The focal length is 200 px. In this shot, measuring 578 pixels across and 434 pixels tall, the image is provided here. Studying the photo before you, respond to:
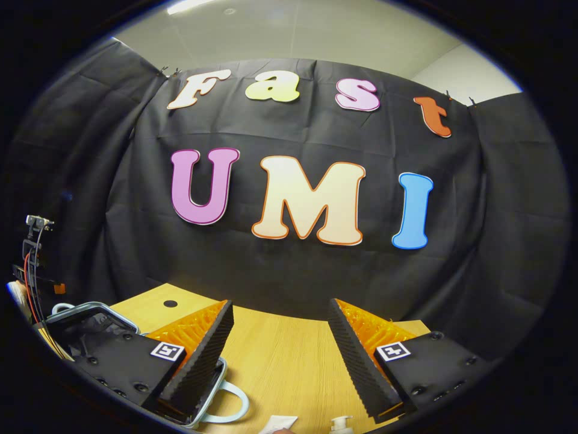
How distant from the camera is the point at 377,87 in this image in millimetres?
677

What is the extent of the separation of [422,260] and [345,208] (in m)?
0.41

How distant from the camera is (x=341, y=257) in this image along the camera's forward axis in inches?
26.36

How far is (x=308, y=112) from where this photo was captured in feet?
2.29

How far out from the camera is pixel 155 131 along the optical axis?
733 mm

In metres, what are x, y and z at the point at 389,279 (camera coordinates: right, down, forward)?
(0.402, 0.279, 0.652)

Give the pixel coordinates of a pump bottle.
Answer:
(341, 425)

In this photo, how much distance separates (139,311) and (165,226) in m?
0.44

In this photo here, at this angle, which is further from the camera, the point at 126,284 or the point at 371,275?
the point at 126,284

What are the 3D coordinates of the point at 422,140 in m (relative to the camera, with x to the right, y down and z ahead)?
(0.595, -0.392, 0.642)

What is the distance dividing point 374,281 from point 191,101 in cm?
127.8

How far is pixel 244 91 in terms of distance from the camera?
720mm

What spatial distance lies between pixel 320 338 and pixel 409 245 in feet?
1.69

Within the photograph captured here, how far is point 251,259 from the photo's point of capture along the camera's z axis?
0.70 metres

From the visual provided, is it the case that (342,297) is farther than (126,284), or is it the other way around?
(126,284)

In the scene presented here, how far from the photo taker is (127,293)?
79.4cm

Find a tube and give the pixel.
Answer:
(276,424)

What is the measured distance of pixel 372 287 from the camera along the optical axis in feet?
2.17
